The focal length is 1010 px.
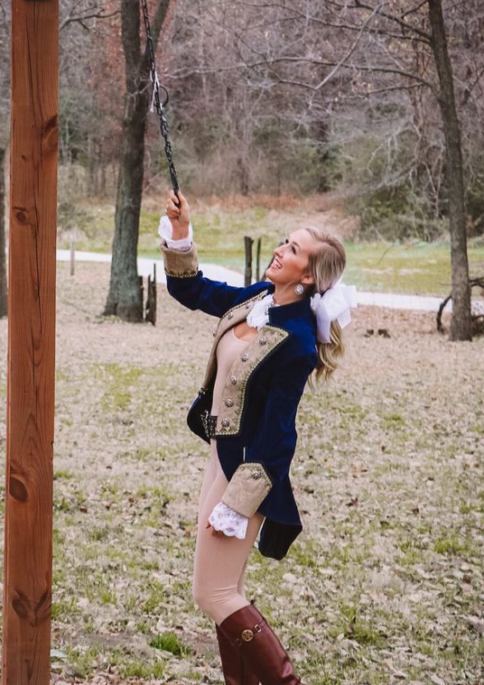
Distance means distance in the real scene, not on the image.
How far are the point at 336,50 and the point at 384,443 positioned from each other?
1391cm

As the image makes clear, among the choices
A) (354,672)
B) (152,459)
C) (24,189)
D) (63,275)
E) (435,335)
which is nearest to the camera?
(24,189)

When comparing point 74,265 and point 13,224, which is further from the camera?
point 74,265

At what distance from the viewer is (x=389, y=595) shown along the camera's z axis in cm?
590

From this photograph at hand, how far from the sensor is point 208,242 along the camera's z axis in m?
32.2

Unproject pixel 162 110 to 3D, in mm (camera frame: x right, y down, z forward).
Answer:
(-302, -879, 3797)

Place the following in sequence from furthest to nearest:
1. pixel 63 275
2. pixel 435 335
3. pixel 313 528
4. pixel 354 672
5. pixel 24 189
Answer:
pixel 63 275 → pixel 435 335 → pixel 313 528 → pixel 354 672 → pixel 24 189

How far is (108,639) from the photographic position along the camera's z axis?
502cm

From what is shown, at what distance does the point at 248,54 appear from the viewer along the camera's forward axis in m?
22.1

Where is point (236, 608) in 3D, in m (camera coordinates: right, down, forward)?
(-0.02, 0.96, 3.68)

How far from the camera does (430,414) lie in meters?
10.4

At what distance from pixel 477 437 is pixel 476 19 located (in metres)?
12.7

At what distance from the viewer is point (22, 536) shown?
3.65 metres

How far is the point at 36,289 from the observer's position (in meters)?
3.56

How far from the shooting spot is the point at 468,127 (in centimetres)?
2634

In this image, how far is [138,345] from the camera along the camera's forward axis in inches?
575

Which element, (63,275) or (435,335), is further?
(63,275)

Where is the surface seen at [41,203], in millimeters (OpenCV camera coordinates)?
(-707, -492, 3540)

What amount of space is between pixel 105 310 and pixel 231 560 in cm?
1484

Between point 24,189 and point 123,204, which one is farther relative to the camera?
point 123,204

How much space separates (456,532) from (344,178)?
29.3m

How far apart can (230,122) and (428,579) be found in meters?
35.3

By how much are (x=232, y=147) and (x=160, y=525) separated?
112 ft
